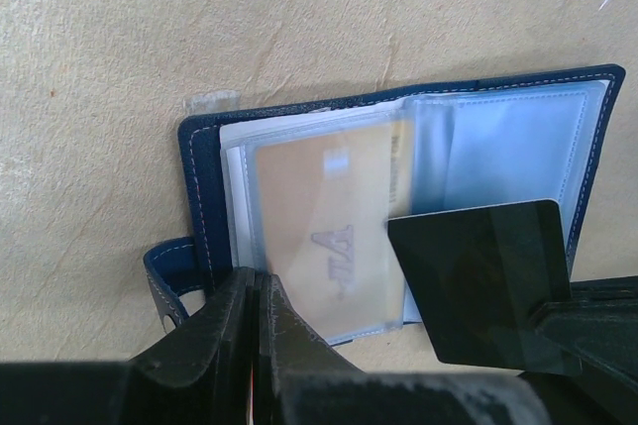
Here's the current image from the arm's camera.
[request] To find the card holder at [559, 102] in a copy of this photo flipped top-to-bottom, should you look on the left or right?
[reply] right
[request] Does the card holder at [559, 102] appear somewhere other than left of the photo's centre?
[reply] yes
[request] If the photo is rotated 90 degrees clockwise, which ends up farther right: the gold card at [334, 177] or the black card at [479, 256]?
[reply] the gold card
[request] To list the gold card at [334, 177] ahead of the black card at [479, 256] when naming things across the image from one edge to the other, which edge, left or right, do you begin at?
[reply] left
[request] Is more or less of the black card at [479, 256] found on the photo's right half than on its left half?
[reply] more
